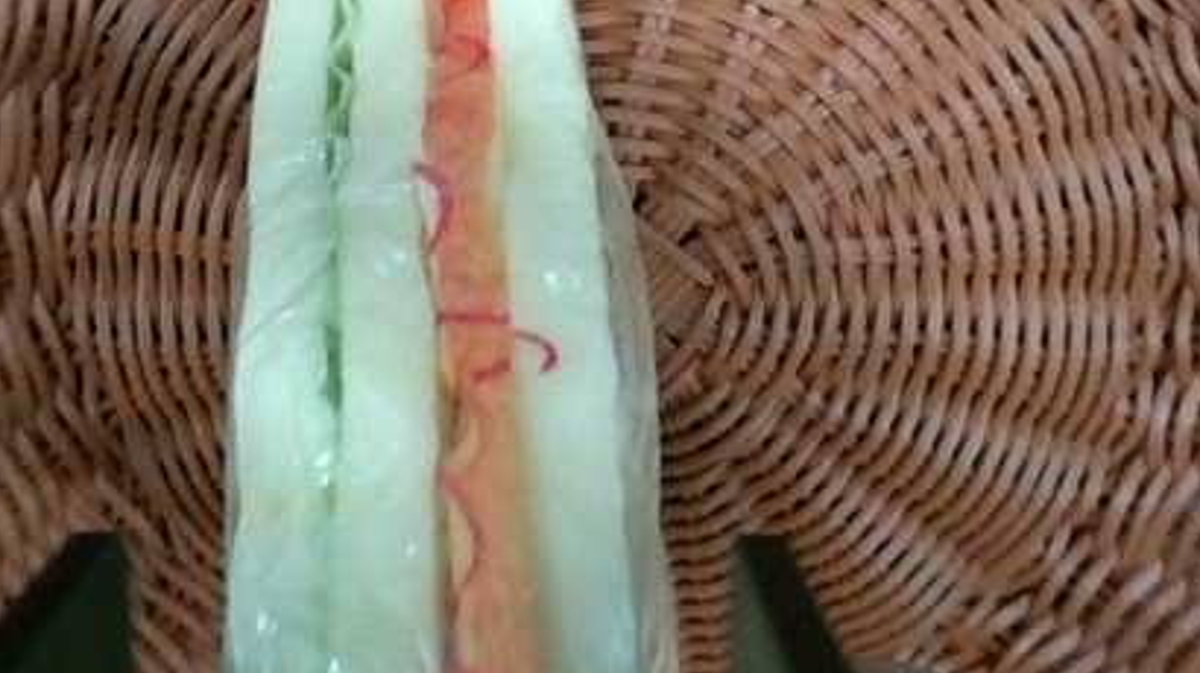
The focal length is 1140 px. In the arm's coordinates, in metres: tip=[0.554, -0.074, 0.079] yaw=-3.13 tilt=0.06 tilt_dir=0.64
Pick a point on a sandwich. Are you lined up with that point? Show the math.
Sandwich: pixel (446, 419)
Where the gripper would land: (438, 563)
Gap right in the image ≈ 0.004 m
Gap up in the image ≈ 0.030 m
Image right, in the arm's axes = (cos(yaw), sin(yaw)) = (cos(-3.13), sin(-3.13)) = (-1.000, -0.012)
Image up, in the arm's axes = (-sin(yaw), cos(yaw)) = (0.012, -1.000)
Move = gap right × image right + gap up × image up = 0.004 × (-1.000, -0.012) + 0.030 × (0.012, -1.000) = (-0.004, -0.030) m
New position = tip + move = (0.554, -0.074) + (-0.004, -0.030) = (0.550, -0.104) m
Length of the move = √((-0.004)² + (-0.030)²) = 0.030 m
Lined up (within 0.02 m)? 0.030 ≥ 0.02, so no
